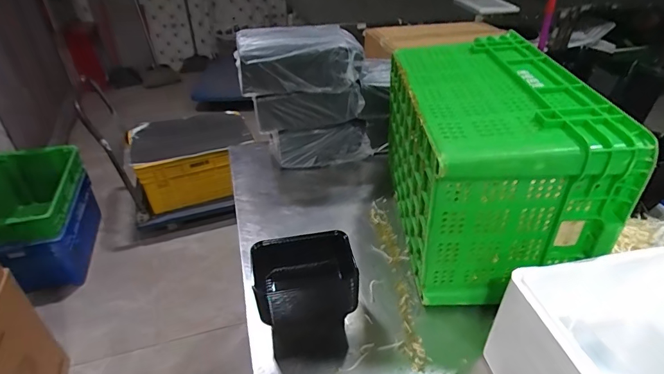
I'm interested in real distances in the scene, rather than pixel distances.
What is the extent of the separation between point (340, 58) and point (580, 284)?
0.754 metres

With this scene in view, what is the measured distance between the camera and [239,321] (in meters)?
1.654

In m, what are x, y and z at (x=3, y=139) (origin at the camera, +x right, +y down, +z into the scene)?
(-1.553, -0.226, 1.876)

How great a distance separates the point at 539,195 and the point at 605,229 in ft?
0.423

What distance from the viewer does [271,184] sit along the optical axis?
118.9 cm

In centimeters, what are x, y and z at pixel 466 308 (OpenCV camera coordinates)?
(27.0, 24.4, 79.6)

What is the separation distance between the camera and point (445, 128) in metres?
0.677

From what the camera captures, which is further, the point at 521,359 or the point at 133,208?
the point at 133,208

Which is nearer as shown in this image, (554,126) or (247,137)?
(554,126)

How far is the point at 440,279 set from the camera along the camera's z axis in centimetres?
78.0

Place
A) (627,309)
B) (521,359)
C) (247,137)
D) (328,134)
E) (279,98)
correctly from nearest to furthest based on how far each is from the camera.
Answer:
(521,359) < (627,309) < (279,98) < (328,134) < (247,137)

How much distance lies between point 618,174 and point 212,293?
5.392 ft

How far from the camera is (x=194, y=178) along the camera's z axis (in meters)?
2.005

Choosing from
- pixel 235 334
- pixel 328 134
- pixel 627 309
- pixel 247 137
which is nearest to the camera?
pixel 627 309

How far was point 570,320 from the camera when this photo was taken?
2.264ft

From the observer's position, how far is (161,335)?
5.591ft

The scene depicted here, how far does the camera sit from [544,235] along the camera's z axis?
0.709 metres

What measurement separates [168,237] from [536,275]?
1879 millimetres

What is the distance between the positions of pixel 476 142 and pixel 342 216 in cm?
50.6

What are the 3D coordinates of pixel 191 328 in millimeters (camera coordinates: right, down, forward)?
(-605, 608, 1711)

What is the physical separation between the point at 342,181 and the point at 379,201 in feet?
0.670

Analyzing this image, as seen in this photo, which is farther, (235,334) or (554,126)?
(235,334)

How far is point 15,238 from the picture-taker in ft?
5.285
